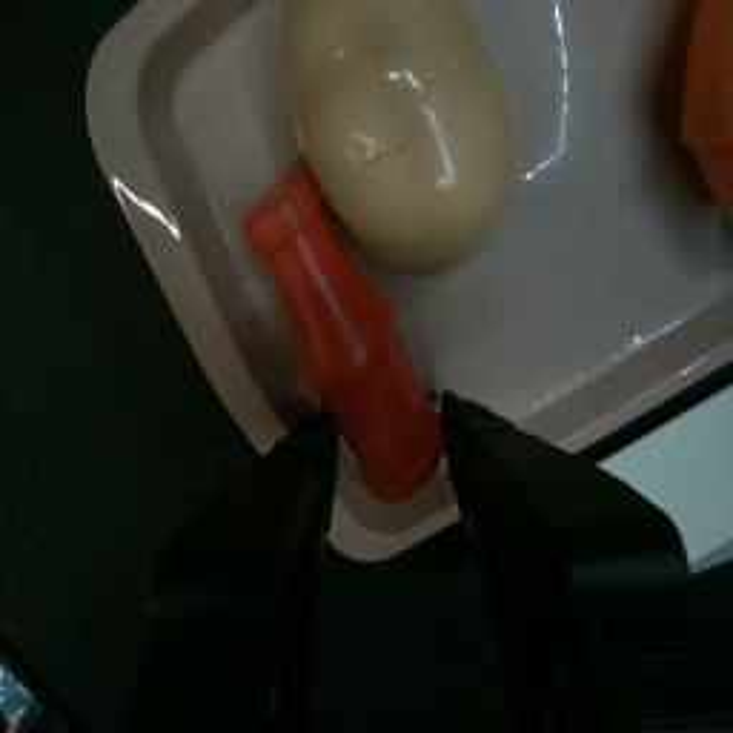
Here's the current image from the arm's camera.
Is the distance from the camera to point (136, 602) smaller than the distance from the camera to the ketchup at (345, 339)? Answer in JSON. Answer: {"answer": false}
